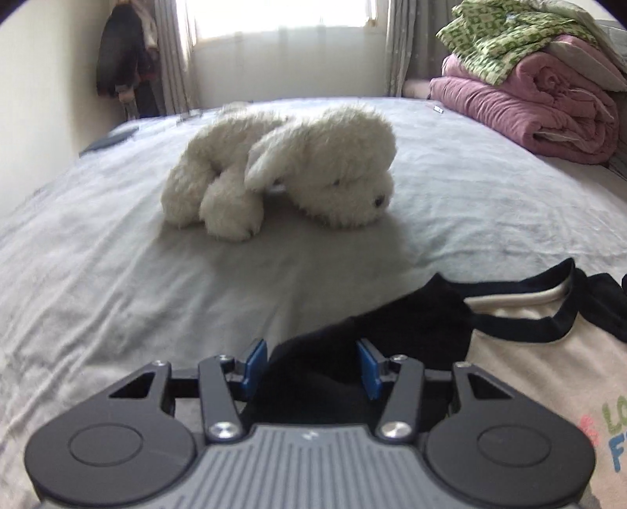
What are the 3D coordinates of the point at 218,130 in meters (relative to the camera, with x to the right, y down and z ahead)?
(-0.115, -0.184, 0.325)

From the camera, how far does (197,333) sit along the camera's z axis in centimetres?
19.6

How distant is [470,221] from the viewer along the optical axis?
0.954ft

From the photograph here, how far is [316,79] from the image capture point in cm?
182.9

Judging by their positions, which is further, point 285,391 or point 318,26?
point 318,26

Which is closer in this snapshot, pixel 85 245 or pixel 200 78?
pixel 85 245

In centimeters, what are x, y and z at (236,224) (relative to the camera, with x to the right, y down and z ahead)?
(-6.8, -4.7, 26.6)

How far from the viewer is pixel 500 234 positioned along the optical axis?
0.271 m

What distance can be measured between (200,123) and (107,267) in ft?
2.680

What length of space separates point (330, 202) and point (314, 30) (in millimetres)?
2167

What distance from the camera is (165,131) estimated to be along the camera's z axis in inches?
33.47

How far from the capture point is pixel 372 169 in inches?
10.51

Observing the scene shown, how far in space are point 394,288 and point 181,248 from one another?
0.207 m

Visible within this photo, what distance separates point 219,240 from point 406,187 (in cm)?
24.4

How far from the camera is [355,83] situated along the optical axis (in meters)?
1.833

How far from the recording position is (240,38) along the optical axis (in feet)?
5.246
